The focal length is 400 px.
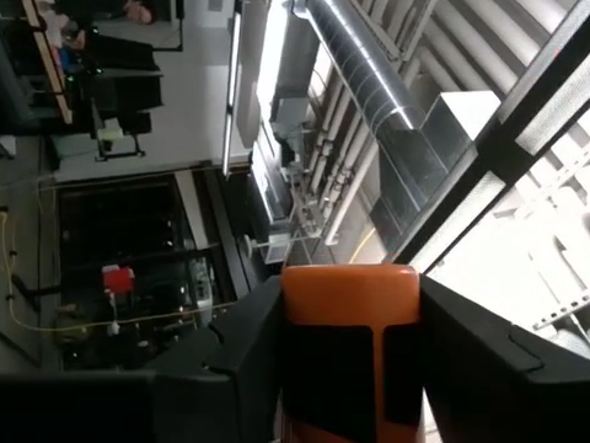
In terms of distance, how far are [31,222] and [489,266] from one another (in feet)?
15.26

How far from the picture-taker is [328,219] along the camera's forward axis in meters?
3.95

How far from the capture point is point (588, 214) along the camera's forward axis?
156.7 centimetres

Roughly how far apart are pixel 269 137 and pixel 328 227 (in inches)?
48.14

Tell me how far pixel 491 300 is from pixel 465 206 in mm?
890

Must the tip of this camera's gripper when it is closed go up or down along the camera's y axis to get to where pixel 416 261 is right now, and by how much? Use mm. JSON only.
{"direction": "down", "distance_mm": 157}

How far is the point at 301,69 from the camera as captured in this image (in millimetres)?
3676

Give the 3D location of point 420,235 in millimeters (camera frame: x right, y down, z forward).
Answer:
(534, 60, 1660)

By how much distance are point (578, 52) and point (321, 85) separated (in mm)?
2913

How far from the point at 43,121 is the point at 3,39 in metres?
0.68

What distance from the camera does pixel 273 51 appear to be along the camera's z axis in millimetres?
3638

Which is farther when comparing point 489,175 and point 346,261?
point 346,261

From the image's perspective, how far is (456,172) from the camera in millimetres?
1458

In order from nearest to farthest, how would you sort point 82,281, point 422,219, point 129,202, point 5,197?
point 422,219, point 5,197, point 82,281, point 129,202

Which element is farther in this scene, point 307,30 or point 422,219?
point 307,30

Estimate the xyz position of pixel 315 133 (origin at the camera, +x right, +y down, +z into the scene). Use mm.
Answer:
(201, -847, 3846)

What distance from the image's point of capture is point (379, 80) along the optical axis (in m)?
2.38

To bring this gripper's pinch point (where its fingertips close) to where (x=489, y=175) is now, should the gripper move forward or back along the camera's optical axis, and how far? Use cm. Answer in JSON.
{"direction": "forward", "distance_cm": 120.3}

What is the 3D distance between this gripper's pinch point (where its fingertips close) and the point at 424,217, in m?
1.62

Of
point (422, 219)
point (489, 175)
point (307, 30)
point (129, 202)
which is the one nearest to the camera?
point (489, 175)

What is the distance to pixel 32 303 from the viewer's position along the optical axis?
4.11 meters

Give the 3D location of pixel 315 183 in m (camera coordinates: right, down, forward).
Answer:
(0.210, -0.377, 4.015)

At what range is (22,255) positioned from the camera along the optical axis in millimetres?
4108

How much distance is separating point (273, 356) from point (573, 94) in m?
1.21

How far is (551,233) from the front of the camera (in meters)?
1.72

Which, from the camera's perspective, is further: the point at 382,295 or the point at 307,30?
the point at 307,30

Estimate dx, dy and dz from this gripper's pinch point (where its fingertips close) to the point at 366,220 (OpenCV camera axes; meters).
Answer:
(0.617, -0.026, 3.353)
